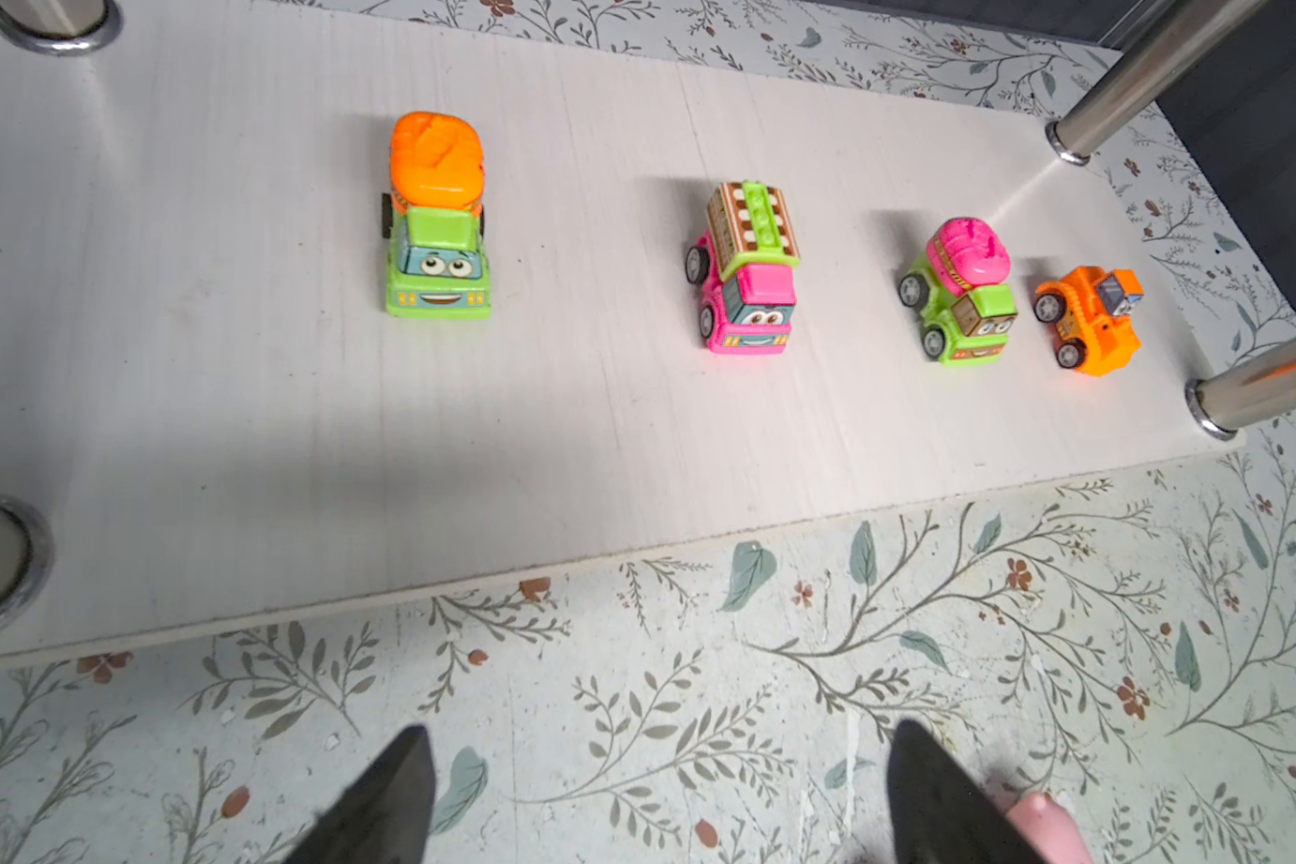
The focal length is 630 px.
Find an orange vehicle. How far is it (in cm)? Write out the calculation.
Pixel: (1087, 301)
Endpoints: (1074, 269), (1118, 367)
Span in pixels = √((1118 - 1074)² + (367 - 269)²) = 107 px
Physical span ≈ 4.4 cm
Depth = focal length · physical span / span in pixels = 630 · 4.4 / 107 = 25.9 cm
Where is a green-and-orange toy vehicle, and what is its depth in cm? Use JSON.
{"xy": [437, 270], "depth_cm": 17.8}
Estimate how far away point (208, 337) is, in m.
0.172
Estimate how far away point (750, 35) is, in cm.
42.1
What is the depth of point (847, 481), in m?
0.223
